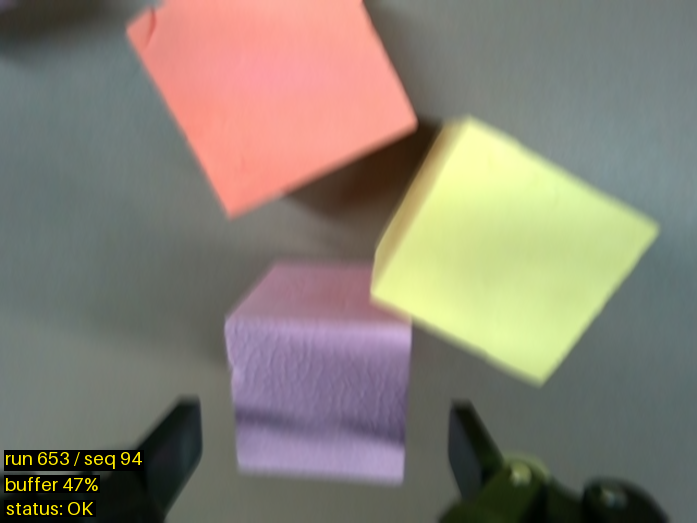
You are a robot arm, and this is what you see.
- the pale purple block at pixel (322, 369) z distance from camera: 0.136 metres
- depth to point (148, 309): 0.207 metres
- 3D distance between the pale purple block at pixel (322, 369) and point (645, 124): 0.154 metres
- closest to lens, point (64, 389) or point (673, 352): Point (673, 352)
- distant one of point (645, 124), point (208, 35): Point (645, 124)
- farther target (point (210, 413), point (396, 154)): Point (210, 413)
